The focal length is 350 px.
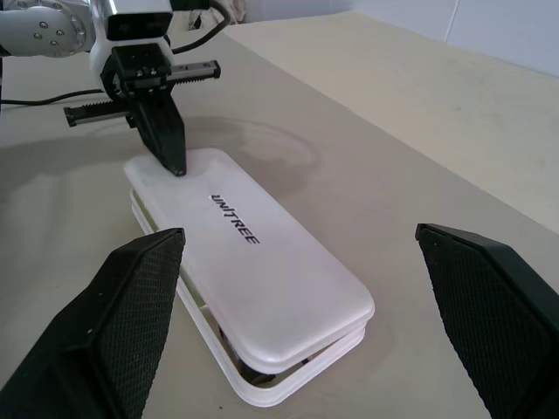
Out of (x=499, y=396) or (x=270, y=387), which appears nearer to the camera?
(x=499, y=396)

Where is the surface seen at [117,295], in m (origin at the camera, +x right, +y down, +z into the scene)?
(-0.029, 0.016, 0.063)

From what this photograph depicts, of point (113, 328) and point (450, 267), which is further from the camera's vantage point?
point (450, 267)

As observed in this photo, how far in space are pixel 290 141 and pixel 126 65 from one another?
0.601 ft

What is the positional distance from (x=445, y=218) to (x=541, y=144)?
213 mm

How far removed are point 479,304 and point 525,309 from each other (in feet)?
0.04

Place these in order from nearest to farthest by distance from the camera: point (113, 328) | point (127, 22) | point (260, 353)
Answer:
point (113, 328), point (260, 353), point (127, 22)

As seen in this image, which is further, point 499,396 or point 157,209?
point 157,209

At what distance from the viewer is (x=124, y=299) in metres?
0.06

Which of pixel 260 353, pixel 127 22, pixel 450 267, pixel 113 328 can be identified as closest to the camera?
pixel 113 328

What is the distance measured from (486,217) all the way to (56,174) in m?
0.39

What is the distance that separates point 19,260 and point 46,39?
18.3 centimetres

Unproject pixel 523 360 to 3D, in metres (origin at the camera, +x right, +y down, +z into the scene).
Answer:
(0.044, 0.027, 0.061)

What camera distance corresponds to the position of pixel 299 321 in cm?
17.5

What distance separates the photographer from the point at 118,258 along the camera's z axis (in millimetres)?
73

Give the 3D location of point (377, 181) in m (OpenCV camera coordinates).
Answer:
(0.097, -0.026, 0.327)

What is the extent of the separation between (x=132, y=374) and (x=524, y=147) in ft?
1.50

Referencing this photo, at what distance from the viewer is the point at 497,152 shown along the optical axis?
1.244 ft

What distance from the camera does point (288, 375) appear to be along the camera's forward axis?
0.553ft

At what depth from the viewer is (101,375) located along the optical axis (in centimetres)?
5.8

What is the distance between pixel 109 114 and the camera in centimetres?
27.4

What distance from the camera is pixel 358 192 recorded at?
311mm

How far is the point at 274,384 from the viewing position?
168 millimetres
